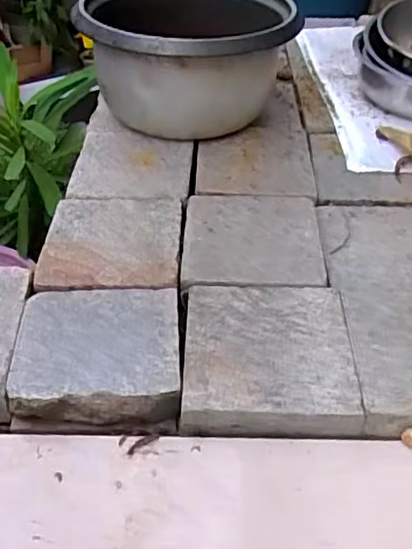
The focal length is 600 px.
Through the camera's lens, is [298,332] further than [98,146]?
No

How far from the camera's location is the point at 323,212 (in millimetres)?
700

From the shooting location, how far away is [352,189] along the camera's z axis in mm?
728

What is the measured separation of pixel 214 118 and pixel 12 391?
415 mm

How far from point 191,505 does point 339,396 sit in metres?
0.15

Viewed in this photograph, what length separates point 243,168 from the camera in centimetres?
73.5

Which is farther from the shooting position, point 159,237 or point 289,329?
point 159,237

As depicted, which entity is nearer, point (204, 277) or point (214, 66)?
point (204, 277)

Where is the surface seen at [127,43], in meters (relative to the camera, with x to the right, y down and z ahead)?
(-0.088, -0.261, 0.651)

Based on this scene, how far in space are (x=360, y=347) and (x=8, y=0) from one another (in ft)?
6.03

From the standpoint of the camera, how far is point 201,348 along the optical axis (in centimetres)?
53.7

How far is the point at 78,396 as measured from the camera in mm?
495

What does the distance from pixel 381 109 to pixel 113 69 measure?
380mm

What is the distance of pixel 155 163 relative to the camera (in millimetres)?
735

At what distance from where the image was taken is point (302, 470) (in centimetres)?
48.3

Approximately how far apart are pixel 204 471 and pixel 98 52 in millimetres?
496

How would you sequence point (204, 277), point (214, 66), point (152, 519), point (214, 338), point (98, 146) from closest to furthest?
point (152, 519), point (214, 338), point (204, 277), point (214, 66), point (98, 146)

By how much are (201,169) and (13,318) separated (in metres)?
0.30

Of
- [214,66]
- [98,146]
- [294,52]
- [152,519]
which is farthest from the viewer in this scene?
[294,52]

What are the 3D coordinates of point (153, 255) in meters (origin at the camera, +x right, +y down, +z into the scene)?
(-0.055, -0.021, 0.617)

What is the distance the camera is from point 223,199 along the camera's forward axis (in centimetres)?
69.4

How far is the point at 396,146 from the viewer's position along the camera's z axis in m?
0.76

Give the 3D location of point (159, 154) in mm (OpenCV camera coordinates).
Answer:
(-60, -154, 748)
